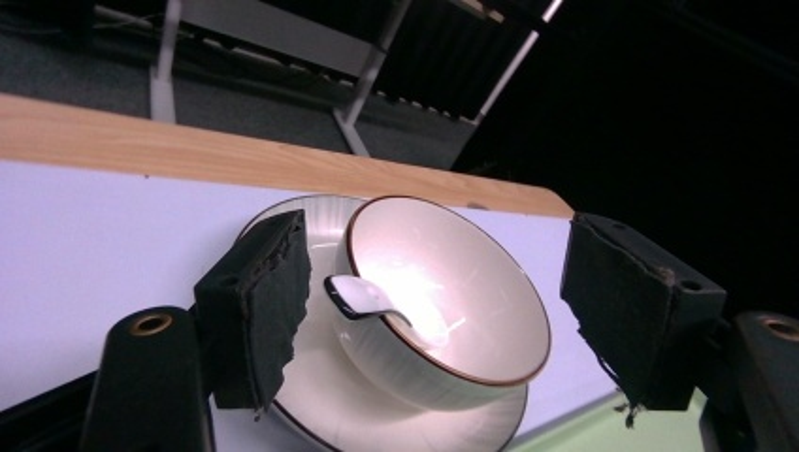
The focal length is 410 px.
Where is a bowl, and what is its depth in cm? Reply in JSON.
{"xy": [443, 302], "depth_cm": 24.6}
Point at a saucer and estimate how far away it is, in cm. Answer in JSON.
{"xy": [321, 400], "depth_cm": 18.8}
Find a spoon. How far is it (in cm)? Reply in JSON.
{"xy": [381, 304], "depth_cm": 14.8}
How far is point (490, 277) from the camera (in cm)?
24.2
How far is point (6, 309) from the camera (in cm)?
16.4
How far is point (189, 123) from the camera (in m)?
1.370
